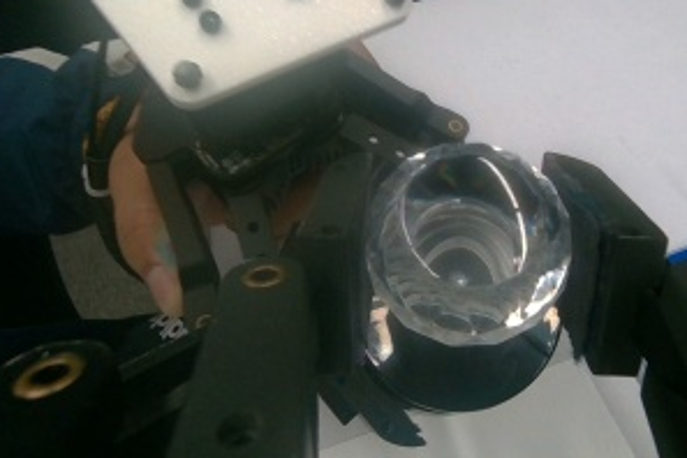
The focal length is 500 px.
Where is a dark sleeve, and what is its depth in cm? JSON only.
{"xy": [8, 105], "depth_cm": 22.5}
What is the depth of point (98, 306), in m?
1.007
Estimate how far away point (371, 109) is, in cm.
17.3
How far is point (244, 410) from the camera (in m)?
0.049
